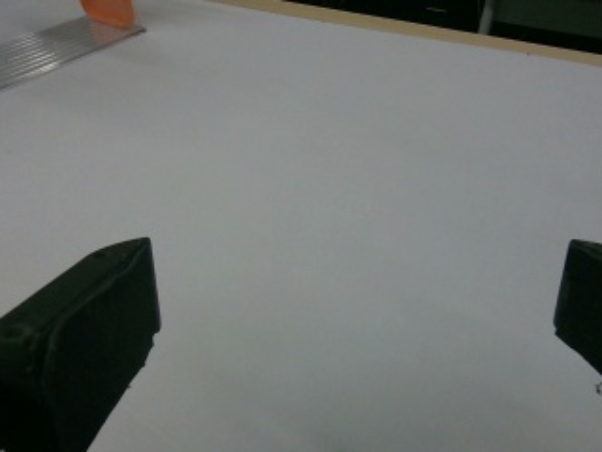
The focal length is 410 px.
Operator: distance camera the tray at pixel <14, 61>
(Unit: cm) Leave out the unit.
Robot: 37.7
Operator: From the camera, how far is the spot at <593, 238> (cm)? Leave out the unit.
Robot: 19.3
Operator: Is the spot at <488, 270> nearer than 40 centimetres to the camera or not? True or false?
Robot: True
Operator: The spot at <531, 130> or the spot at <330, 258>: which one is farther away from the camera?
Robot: spot at <531, 130>
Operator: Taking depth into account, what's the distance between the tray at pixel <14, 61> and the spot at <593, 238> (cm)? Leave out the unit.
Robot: 46.7
